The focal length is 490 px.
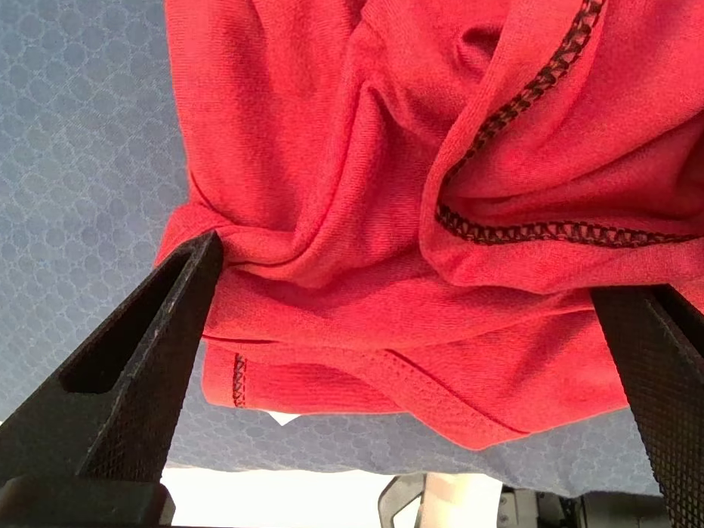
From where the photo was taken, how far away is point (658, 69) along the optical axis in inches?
3.57

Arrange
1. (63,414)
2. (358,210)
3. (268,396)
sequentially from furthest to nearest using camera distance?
(268,396), (358,210), (63,414)

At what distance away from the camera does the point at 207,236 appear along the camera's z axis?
0.383 ft

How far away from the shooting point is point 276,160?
0.400 ft

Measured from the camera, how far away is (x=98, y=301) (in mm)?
164

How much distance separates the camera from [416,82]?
103 millimetres

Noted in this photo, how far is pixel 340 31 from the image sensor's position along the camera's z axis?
11.2 centimetres

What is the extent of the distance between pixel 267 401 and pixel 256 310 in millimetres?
38

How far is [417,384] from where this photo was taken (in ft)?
0.426

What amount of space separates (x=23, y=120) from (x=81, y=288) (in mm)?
54

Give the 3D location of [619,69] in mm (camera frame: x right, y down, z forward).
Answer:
(52, -38, 94)

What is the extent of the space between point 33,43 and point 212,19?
6.9cm

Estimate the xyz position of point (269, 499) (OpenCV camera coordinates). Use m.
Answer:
(-0.110, 0.311, 0.642)

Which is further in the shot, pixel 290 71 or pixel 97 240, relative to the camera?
pixel 97 240

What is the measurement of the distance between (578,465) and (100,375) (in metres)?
0.158

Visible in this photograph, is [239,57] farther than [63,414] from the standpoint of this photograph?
Yes

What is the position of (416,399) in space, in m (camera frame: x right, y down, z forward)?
(0.017, 0.037, 0.132)

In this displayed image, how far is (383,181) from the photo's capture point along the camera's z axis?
0.113m

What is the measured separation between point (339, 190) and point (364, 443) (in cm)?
10.9

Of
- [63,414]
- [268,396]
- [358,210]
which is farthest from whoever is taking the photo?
[268,396]

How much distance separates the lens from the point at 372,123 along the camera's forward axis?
109mm

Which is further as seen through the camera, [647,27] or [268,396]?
[268,396]
